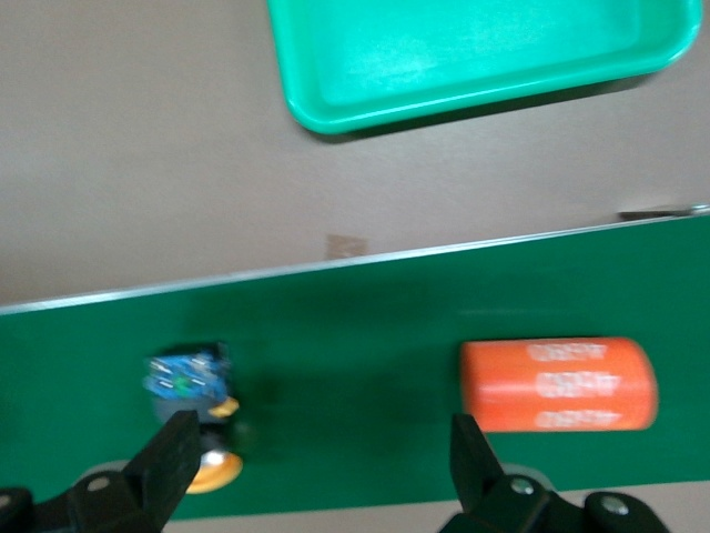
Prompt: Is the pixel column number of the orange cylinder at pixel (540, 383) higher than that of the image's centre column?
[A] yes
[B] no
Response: A

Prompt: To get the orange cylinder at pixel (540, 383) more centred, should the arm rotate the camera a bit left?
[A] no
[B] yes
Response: A

